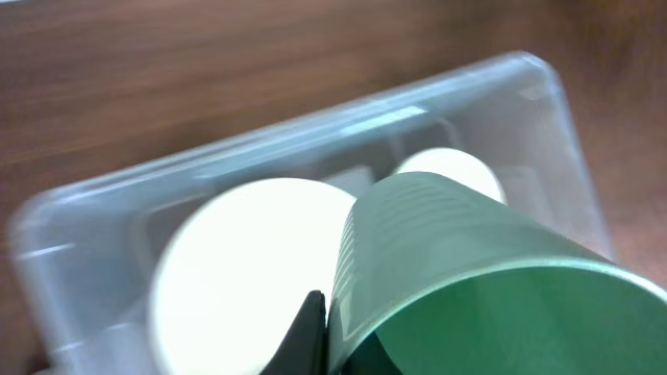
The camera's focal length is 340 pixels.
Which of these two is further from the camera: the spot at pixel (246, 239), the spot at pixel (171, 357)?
The farther one is the spot at pixel (246, 239).
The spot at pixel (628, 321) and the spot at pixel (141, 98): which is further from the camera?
It's the spot at pixel (141, 98).
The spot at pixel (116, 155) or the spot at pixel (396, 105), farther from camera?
The spot at pixel (116, 155) sits farther back.
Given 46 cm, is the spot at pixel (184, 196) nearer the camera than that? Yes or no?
yes
